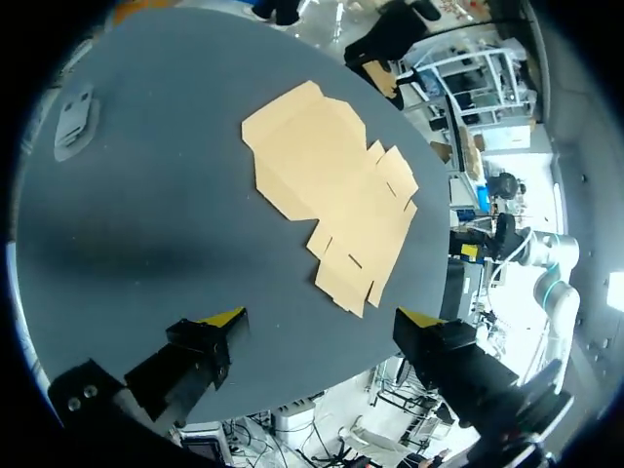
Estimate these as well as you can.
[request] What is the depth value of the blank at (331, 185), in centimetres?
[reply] 32.6 cm
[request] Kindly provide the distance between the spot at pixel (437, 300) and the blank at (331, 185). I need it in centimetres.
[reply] 64.4 cm
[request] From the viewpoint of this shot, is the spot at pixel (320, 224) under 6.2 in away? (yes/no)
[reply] no
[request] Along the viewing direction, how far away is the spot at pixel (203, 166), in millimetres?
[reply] 202 mm
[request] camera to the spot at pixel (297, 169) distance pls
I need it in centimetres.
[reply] 28.4 cm
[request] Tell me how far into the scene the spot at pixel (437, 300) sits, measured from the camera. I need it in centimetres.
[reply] 67.9 cm
